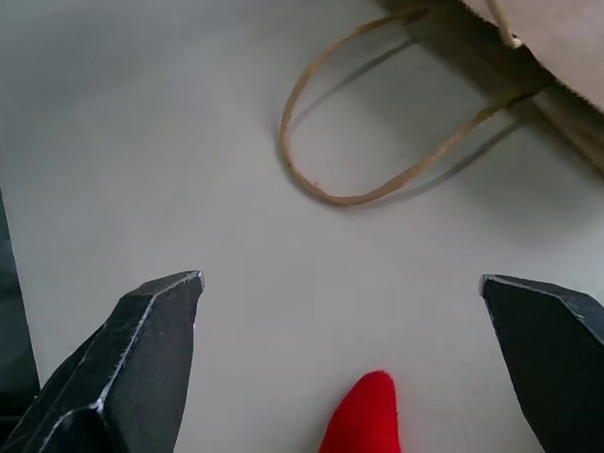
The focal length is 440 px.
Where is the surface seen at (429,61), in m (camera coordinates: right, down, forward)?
(0.069, -0.089, 0.233)

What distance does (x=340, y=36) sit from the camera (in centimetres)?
24.8

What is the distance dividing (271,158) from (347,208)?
49mm

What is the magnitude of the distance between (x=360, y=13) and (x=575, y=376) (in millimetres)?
238

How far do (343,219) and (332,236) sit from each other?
0.033ft

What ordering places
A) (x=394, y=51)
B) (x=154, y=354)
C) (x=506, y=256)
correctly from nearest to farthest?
(x=154, y=354) < (x=506, y=256) < (x=394, y=51)

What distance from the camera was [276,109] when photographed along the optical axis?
9.15 inches

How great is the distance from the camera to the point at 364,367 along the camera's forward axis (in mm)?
157

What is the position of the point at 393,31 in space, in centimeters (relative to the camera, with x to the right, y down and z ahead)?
(5.2, -11.1, 24.7)

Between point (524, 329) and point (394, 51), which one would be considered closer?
point (524, 329)

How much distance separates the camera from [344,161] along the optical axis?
21.0cm

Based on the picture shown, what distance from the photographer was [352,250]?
0.613 feet

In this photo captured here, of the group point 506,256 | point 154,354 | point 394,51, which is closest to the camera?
point 154,354

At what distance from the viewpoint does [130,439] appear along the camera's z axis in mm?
61

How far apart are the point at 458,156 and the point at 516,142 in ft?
0.091

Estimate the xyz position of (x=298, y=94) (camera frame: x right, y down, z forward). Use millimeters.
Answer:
(-2, -71, 236)

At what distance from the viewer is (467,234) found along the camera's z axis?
0.593 ft

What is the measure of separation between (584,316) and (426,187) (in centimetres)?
13.2

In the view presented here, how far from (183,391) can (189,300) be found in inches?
0.76

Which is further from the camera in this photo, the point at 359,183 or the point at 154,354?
the point at 359,183

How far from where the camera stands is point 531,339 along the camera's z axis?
3.19 inches

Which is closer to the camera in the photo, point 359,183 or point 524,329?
point 524,329

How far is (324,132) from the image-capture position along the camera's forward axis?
221mm
